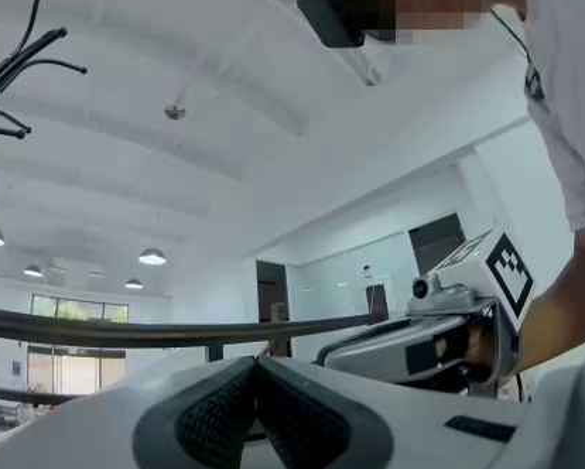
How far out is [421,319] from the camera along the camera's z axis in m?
0.177

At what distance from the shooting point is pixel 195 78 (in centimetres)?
218.6

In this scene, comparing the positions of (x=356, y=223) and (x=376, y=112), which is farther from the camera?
(x=356, y=223)

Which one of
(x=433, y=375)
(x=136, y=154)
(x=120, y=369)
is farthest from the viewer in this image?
(x=120, y=369)

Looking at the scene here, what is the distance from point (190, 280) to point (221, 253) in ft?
6.276

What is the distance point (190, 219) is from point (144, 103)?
2968 mm

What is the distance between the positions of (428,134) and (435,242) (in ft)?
7.653

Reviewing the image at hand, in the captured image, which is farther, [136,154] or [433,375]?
[136,154]

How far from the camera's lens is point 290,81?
2.577m

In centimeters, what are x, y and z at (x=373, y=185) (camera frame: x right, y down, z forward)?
(91.7, -55.2, 238.7)

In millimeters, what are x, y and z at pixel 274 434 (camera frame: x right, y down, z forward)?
(-5, 97, 79)

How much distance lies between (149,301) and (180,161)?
4.458m

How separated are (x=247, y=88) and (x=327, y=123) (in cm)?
119.7

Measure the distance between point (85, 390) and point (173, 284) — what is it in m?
4.485

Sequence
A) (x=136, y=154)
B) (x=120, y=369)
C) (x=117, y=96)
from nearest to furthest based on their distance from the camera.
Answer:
(x=117, y=96) < (x=136, y=154) < (x=120, y=369)

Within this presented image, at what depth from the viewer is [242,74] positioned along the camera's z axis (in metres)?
2.364

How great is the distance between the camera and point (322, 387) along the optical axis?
0.073 metres

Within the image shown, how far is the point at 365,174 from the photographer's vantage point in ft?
8.150

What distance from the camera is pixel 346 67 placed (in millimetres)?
2210

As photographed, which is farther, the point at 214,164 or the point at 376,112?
the point at 214,164

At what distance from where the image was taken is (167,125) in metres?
2.788

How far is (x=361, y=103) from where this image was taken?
264.7cm

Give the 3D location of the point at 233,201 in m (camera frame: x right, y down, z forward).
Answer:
(-1.192, -0.703, 4.285)
